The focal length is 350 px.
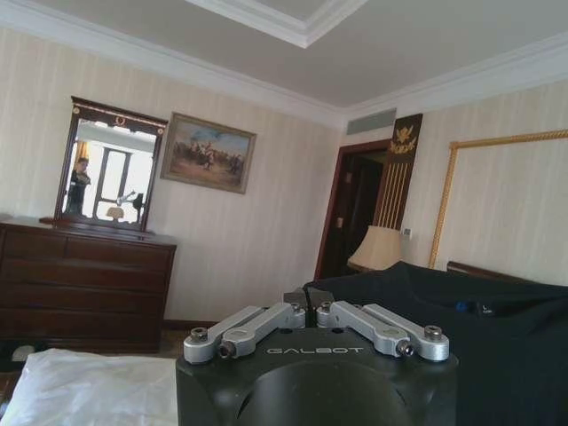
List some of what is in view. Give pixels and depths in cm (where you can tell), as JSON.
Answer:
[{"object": "dark dresser", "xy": [84, 285], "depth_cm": 251.1}, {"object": "black cloth", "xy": [498, 346]}]

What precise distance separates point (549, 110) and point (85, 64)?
3.23 m

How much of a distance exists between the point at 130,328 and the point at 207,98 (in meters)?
2.07

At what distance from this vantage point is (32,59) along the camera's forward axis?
2636mm

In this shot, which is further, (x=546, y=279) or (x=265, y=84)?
(x=265, y=84)

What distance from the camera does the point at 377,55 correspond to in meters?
2.43

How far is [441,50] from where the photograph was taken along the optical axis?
2199 millimetres

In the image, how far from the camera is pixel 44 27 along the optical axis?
264.2 centimetres

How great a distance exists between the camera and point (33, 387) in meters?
1.09

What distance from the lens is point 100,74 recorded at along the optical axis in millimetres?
2825

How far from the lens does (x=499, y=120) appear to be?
83.30 inches

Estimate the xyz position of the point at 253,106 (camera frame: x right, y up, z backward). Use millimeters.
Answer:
(-308, 1083, -3363)

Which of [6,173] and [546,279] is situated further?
[6,173]

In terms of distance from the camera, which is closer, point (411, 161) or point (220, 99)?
point (411, 161)

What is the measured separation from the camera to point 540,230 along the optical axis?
1803mm

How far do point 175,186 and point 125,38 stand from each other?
1.27 meters

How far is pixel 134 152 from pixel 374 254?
2.12 m

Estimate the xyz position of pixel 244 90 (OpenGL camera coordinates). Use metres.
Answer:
(-0.388, 1.221, -3.315)
